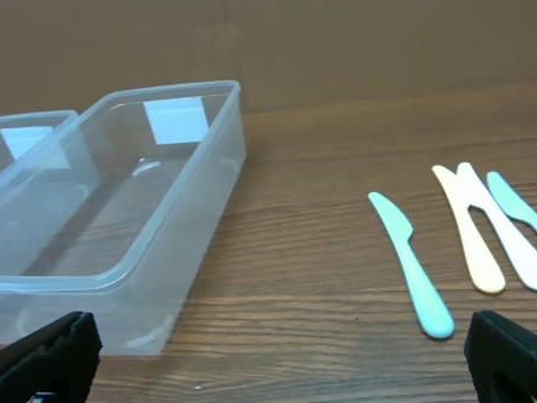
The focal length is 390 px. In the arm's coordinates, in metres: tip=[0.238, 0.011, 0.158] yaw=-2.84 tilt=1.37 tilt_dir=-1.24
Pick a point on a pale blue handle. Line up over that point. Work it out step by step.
Pale blue handle: pixel (438, 323)
Where the gripper would land: below the image
Error right in the image: about 0.087 m
Error up in the image: about 0.105 m
Image right, in the arm's axes = (cos(yaw), sin(yaw)) = (cos(-2.84), sin(-2.84)) = (-0.955, -0.297)
Image up, in the arm's axes = (-sin(yaw), cos(yaw)) = (0.297, -0.955)
Move = error right * image right + error up * image up = 0.087 * (-0.955, -0.297) + 0.105 * (0.297, -0.955) = (-0.052, -0.126) m
Goal = tip + move = (0.238, 0.011) + (-0.052, -0.126) = (0.186, -0.115) m
Length of the move = sqrt((-0.052)^2 + (-0.126)^2) = 0.136 m
Already lined up (within 0.02 m)? 0.136 >= 0.02, so no
